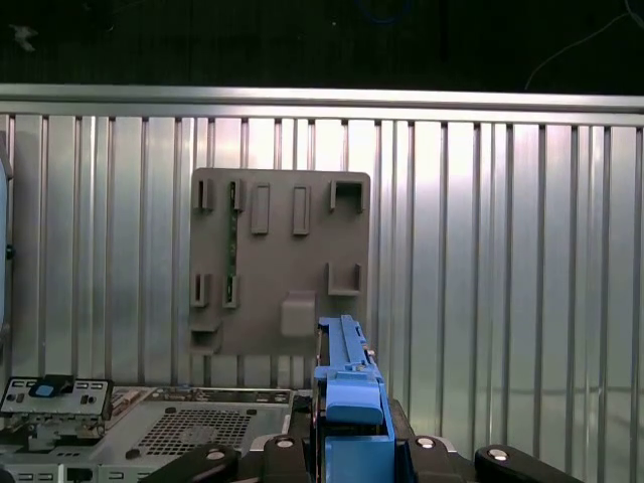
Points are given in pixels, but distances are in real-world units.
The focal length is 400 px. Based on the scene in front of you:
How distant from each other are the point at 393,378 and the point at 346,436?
376 mm

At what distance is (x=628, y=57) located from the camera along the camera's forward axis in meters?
1.301

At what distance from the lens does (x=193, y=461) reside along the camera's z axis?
0.098 meters

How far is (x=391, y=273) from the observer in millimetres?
475

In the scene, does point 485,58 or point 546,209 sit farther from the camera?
point 485,58

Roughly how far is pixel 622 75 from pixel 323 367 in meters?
1.630

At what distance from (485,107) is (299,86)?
0.911m

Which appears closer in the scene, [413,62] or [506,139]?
[506,139]

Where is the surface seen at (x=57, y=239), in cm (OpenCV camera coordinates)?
(-31.4, -0.8, 46.8)

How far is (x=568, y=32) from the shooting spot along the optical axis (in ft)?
4.249

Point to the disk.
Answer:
(347, 386)

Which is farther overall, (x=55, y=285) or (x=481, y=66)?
(x=481, y=66)

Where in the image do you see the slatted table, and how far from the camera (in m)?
[503,253], 0.477 m

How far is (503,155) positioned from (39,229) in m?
0.561

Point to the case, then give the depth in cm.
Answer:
(172,424), 37.0 cm

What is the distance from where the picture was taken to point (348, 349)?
186 mm

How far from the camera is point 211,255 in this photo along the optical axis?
0.461 m

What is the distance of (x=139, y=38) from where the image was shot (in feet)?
4.153

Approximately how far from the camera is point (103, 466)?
30.0 cm

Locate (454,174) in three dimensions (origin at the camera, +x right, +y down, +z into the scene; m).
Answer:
(0.158, -0.086, 0.475)
